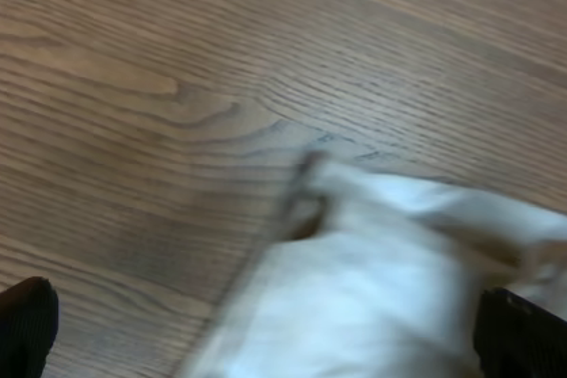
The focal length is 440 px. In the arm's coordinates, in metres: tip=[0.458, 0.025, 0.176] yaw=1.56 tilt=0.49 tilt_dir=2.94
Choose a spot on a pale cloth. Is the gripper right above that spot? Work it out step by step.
Pale cloth: pixel (346, 316)
Spot straight below the gripper: (238, 210)
Error right in the image ≈ 0.070 m
Error up in the image ≈ -0.068 m
Image right, in the arm's axes = (cos(yaw), sin(yaw)) = (cos(1.56), sin(1.56)) = (0.011, 1.000)
Image up, in the arm's axes = (-sin(yaw), cos(yaw)) = (-1.000, 0.011)
Move = error right × image right + error up × image up = 0.070 × (0.011, 1.000) + (-0.068) × (-1.000, 0.011) = (0.069, 0.069) m
Target = tip + move = (0.458, 0.025) + (0.069, 0.069) = (0.527, 0.094) m
Distance to move = √(0.069² + 0.069²) = 0.098 m
Lined up (within 0.02 m)? 0.098 ≥ 0.02, so no
